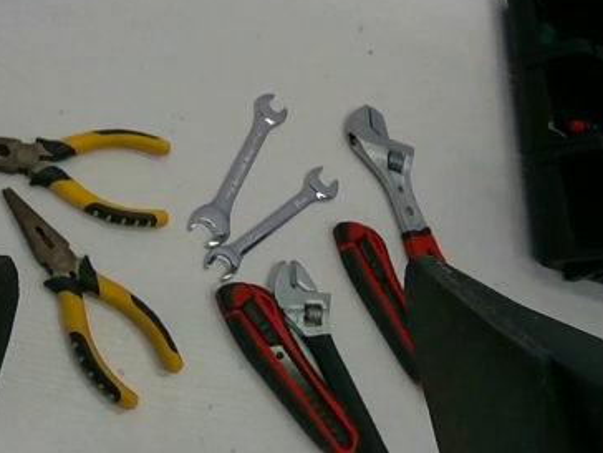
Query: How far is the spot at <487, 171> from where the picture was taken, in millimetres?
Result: 668 millimetres
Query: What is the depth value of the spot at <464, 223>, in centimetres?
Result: 62.4 centimetres
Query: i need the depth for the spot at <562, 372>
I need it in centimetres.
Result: 8.5 centimetres
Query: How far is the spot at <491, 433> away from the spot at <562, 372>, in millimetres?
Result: 26 millimetres
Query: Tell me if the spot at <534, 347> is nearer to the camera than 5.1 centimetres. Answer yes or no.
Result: no
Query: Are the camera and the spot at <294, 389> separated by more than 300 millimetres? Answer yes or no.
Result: yes
